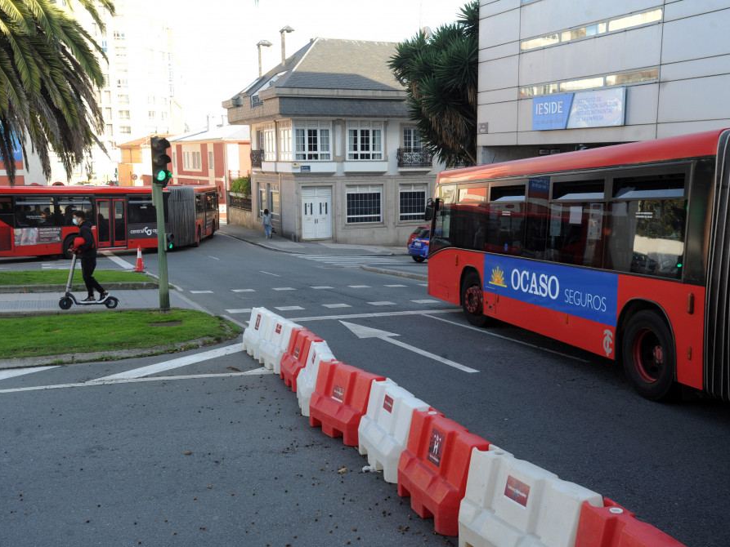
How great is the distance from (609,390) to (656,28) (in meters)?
12.9

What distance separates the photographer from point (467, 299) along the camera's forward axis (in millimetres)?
13624

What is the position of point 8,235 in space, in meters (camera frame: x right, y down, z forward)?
(-14.32, -1.53, 26.84)

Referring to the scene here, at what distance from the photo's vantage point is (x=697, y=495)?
5.72 metres

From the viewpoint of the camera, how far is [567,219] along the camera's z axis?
1015 cm

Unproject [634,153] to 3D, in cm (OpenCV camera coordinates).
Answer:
(353, -157, 874)

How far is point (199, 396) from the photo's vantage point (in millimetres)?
8634

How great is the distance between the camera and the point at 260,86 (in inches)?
1884

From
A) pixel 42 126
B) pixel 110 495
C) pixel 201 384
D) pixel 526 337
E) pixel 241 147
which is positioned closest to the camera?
pixel 110 495

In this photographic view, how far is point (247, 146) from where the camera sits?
61.2 m

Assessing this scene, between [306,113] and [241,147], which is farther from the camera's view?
[241,147]

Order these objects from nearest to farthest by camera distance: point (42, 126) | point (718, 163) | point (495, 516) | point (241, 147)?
1. point (495, 516)
2. point (718, 163)
3. point (42, 126)
4. point (241, 147)

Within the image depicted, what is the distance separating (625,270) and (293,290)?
11.9 meters

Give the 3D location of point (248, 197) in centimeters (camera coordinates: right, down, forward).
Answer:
(-893, -578, 5104)

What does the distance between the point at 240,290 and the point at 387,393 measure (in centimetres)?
1359

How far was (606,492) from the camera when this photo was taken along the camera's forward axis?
5792 mm

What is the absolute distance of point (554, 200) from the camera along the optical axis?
10529mm

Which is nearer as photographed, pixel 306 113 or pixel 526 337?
pixel 526 337

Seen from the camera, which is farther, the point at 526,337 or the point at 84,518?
the point at 526,337

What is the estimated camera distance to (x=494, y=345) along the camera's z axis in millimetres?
11725

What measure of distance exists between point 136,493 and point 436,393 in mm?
4146

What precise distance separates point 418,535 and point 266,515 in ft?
4.05

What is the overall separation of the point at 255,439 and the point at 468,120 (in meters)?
21.1
